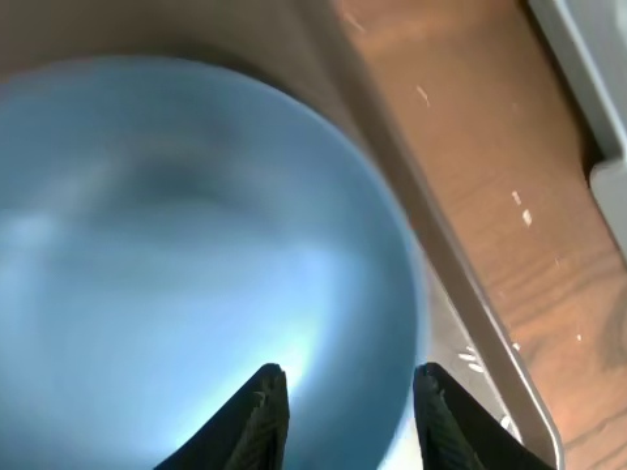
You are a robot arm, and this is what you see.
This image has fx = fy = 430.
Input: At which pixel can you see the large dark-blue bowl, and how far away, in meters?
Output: (149, 261), 0.204 meters
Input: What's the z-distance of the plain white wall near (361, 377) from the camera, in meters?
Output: Not in this picture
